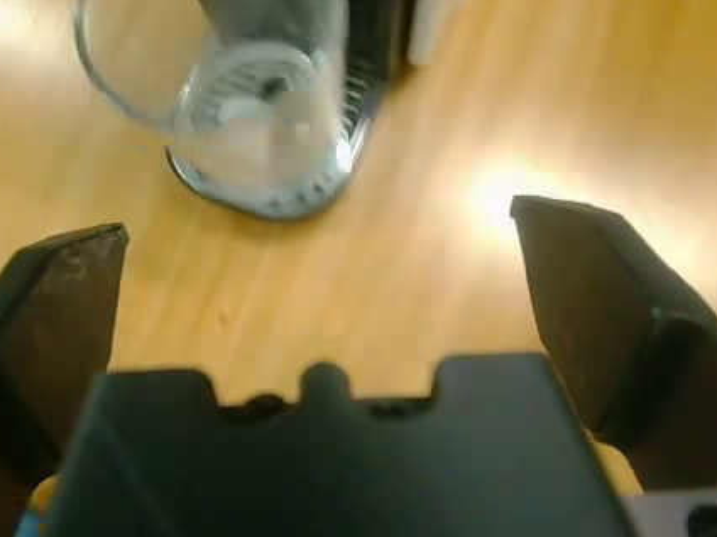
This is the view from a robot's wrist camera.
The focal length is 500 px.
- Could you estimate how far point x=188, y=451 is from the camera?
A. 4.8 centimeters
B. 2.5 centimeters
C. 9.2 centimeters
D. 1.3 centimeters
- A
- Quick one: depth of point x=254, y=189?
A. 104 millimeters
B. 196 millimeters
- B
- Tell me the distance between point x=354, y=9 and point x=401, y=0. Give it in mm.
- 16 millimeters.
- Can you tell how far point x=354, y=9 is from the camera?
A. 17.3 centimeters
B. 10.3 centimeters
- A
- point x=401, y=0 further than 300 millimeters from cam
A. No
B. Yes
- A
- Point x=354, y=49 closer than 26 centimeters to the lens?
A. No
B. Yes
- B
